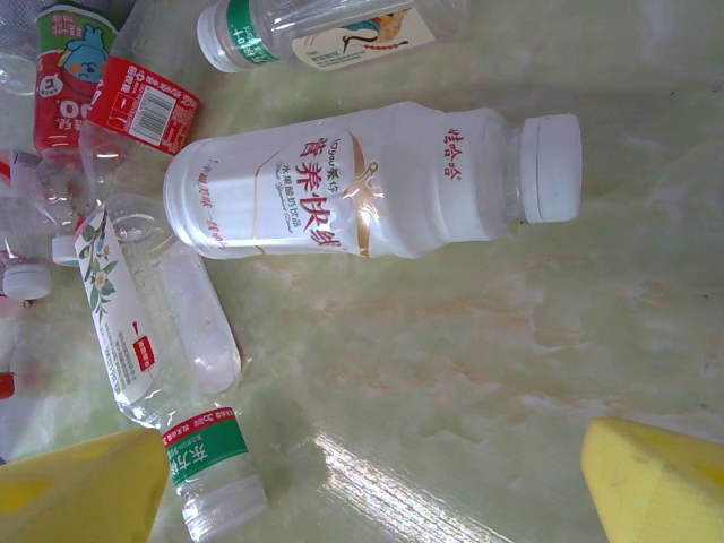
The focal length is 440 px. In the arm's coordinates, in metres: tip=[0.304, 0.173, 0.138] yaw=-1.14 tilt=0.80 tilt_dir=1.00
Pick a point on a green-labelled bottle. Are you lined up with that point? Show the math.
Green-labelled bottle: pixel (148, 375)
Spot straight below the gripper: (507, 400)
Gap right in the image ≈ -0.168 m
Gap up in the image ≈ 0.015 m
Image right, in the arm's axes = (cos(yaw), sin(yaw)) = (cos(-1.14), sin(-1.14)) = (0.418, -0.909)
Image up, in the arm's axes = (-sin(yaw), cos(yaw)) = (0.909, 0.418)
Move = gap right × image right + gap up × image up = -0.168 × (0.418, -0.909) + 0.015 × (0.909, 0.418) = (-0.057, 0.159) m
Target = tip + move = (0.304, 0.173) + (-0.057, 0.159) = (0.247, 0.332) m
Distance to move = √((-0.057)² + 0.159²) = 0.169 m
Lined up (within 0.02 m)? 0.169 ≥ 0.02, so no
